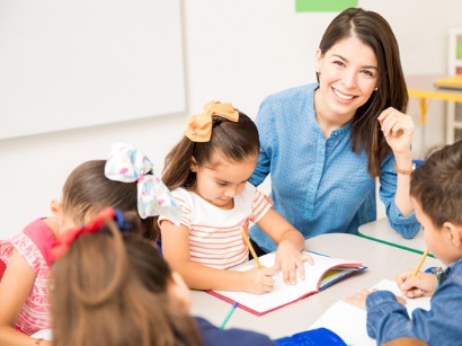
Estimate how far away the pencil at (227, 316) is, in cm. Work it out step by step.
Opposite edges: (237, 302), (220, 328)
Physical span across the line of sight ≈ 6.3 cm
Span in pixels = √((237 − 220)² + (328 − 302)²) = 31 px
Focal length ≈ 690 px
Depth = focal length × physical span ÷ span in pixels = 690 × 6.3 ÷ 31 = 140.2 cm
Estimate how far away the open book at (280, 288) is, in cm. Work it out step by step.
Opposite edges: (207, 292), (365, 267)
Physical span across the line of sight ≈ 35.8 cm
Span in pixels = √((365 − 207)² + (292 − 267)²) = 160 px
Depth = focal length × physical span ÷ span in pixels = 690 × 35.8 ÷ 160 = 154.4 cm
